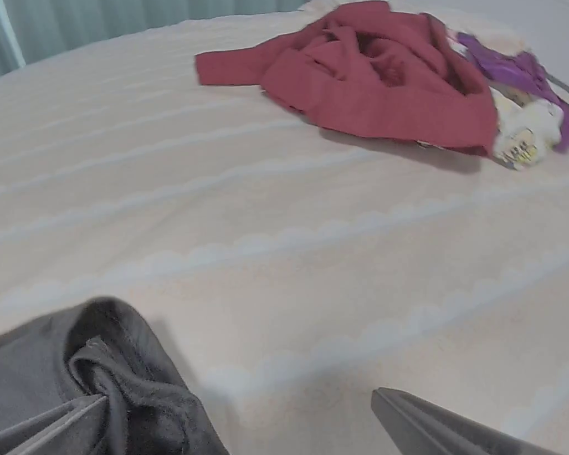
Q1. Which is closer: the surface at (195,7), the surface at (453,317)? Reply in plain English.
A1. The surface at (453,317) is nearer.

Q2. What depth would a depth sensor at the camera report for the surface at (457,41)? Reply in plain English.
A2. Roughly 43.1 centimetres from the viewpoint.

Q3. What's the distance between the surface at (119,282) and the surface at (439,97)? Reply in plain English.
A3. roughly 27.7 centimetres

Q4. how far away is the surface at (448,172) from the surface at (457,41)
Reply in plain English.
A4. Around 36.6 centimetres.

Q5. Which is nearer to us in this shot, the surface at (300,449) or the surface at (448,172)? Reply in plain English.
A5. Pretty sure it's the surface at (300,449).

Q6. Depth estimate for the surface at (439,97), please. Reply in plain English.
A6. The surface at (439,97) sits about 21.9 centimetres away.

